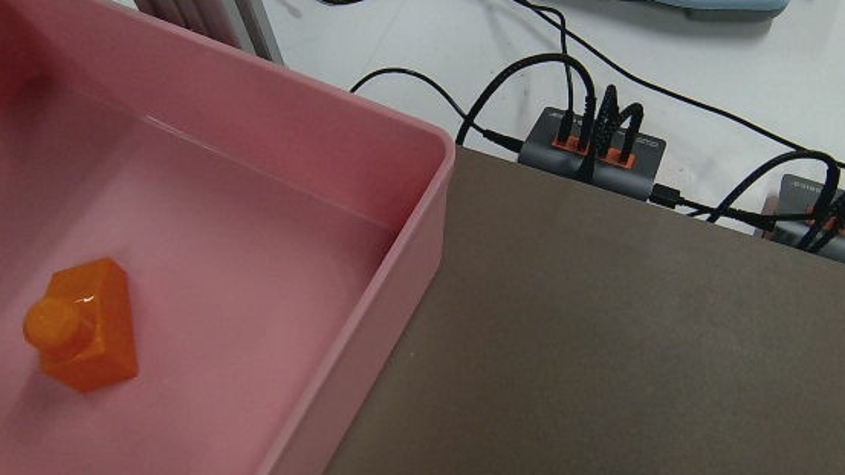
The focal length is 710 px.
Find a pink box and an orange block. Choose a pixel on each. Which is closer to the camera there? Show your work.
Pink box: at (266, 205), depth ≈ 40.4 cm
Orange block: at (80, 327), depth ≈ 32.0 cm
Depths: 32.0 < 40.4
Answer: orange block
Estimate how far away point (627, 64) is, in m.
0.568
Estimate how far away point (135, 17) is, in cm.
34.0
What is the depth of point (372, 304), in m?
0.271
